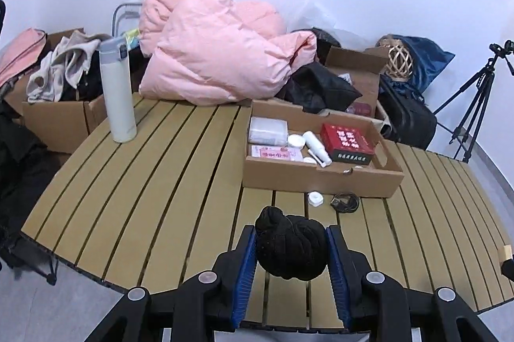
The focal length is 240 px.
Prompt: Sweeping the white flask closer to the small white cap at column 315, row 200: fingers go on which side of the white flask, left or right, in the camera view?
Response: left

Prompt: Does dragging the red box at column 348, row 142 rightward take it away from the middle of the image?
Response: yes

Prompt: From this camera angle, which side of the balled black sock at column 291, row 250 should you avoid searching to find the white flask: right or left?
Response: right

Prompt: After turning the picture upside down, would the white flask end up nearer the top edge than the small white cap at column 315, row 200?
Response: no

